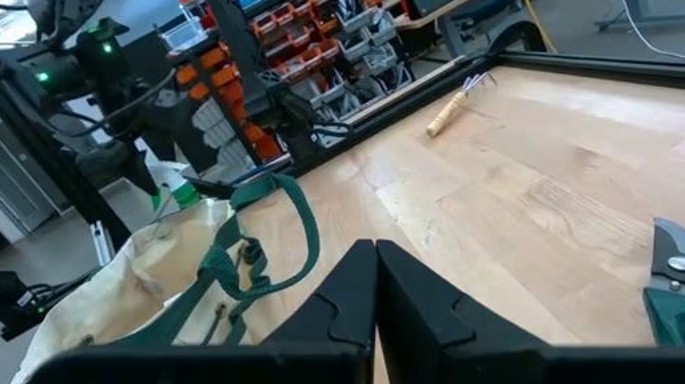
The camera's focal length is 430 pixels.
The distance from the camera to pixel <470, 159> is 51.1 centimeters.
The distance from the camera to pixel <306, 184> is 71.1 centimeters.
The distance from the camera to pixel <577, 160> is 40.5 centimeters.
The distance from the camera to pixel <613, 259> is 29.3 centimeters.
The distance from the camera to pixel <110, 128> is 53.6 centimeters.
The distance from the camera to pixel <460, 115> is 64.3 centimeters.
